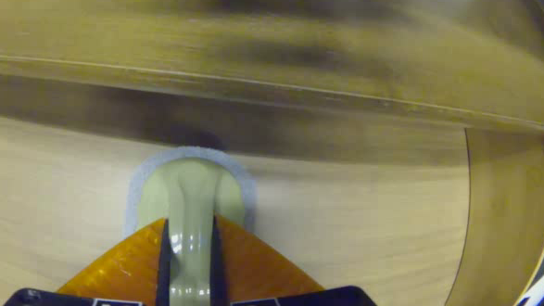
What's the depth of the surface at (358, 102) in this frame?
0.087 m
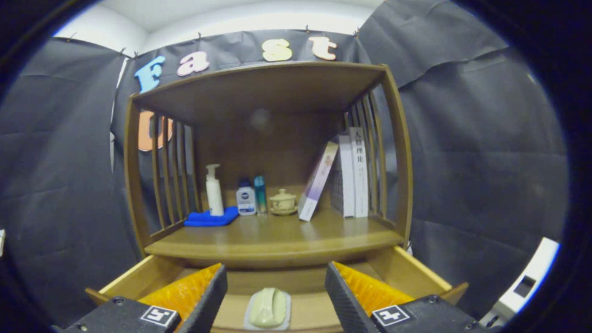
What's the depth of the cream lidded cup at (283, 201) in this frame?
0.576 m
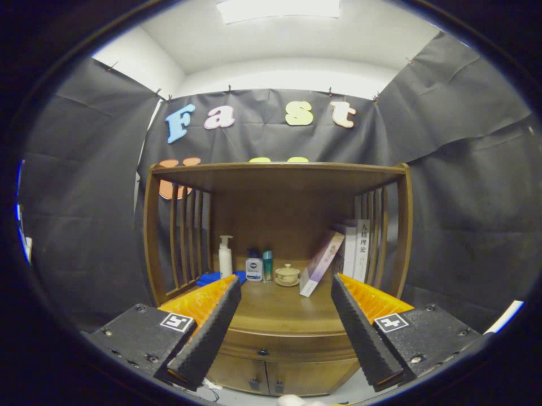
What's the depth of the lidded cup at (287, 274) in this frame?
0.544 m
